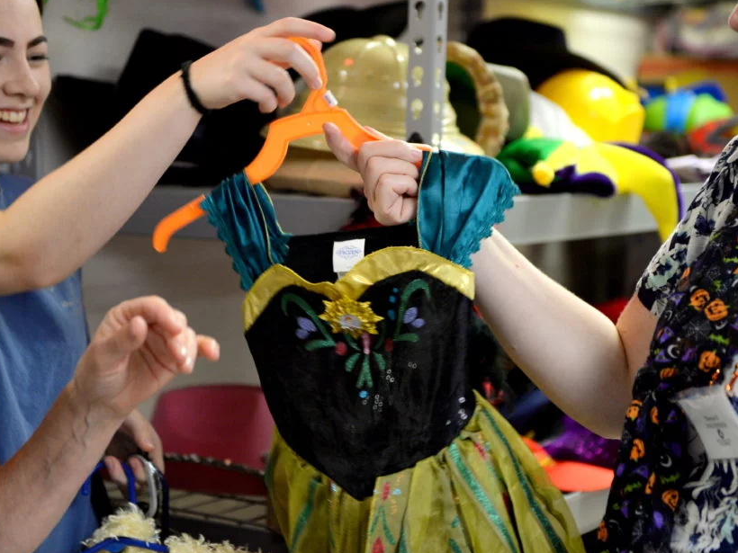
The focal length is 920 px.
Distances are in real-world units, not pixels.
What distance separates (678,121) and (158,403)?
124 cm

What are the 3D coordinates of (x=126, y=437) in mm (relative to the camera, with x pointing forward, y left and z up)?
(1102, 291, -193)

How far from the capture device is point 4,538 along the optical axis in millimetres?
785

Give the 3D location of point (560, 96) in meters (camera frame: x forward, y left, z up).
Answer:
(1.72, -0.36, 0.34)

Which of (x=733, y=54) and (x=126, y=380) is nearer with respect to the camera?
(x=126, y=380)

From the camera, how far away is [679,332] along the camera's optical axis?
817mm

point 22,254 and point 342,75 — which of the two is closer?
point 22,254

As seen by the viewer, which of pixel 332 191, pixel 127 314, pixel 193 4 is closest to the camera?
pixel 127 314

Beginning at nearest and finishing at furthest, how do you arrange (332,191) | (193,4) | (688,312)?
1. (688,312)
2. (332,191)
3. (193,4)

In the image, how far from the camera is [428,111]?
111 cm

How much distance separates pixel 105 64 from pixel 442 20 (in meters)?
0.73

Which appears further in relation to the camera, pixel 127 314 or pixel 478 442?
pixel 478 442

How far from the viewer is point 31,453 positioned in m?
0.80

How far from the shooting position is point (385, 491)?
89 centimetres

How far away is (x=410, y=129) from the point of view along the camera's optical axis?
1.12m

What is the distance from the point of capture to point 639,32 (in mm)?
2654

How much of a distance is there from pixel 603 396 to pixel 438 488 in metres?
0.21

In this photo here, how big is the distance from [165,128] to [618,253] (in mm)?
1594

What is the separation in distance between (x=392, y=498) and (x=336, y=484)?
59 mm

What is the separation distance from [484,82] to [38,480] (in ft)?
2.85

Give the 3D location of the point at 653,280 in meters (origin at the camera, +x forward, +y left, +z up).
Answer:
(0.94, -0.29, 0.00)

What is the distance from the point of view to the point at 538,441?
4.59 feet

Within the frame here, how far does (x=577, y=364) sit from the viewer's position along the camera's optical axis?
37.9 inches
